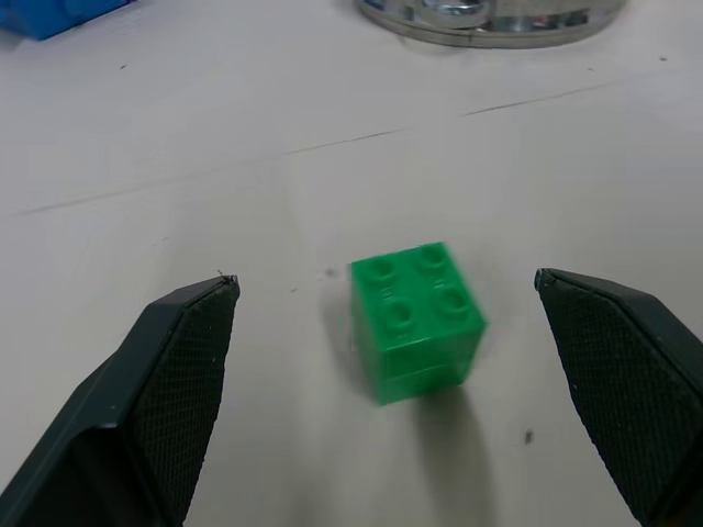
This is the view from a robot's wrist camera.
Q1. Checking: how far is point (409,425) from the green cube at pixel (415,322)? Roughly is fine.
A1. roughly 0.04 m

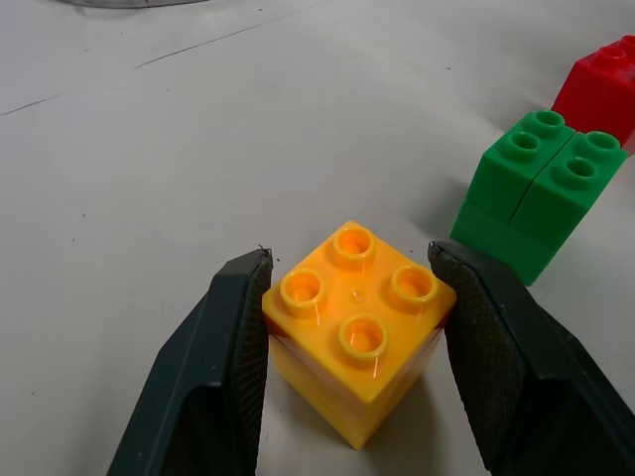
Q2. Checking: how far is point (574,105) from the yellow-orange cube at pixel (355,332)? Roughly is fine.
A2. roughly 0.13 m

